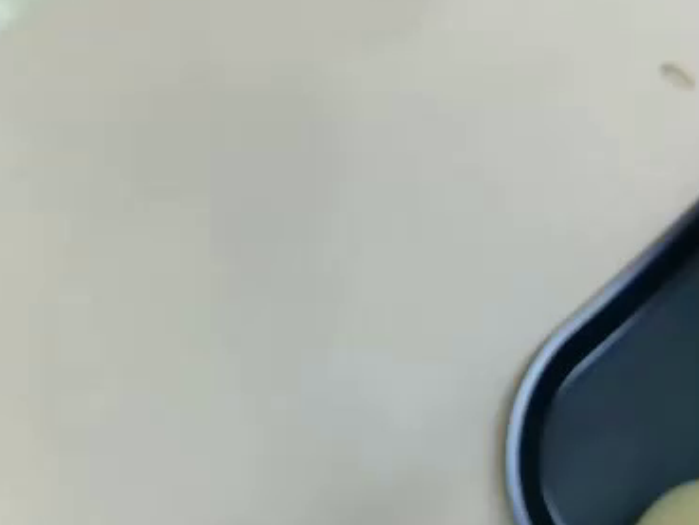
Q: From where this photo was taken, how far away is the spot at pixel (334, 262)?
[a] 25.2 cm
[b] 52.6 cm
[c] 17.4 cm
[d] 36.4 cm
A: a
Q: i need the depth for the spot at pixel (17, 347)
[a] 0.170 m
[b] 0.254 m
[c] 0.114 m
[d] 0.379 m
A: b
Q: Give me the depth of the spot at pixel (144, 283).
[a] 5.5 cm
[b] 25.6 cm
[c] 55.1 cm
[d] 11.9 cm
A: b
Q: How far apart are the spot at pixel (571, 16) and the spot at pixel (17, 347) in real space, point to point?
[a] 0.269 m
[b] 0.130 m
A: a
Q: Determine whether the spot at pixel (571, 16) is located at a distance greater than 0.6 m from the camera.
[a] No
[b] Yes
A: a
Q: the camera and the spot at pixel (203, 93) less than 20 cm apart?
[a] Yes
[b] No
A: b
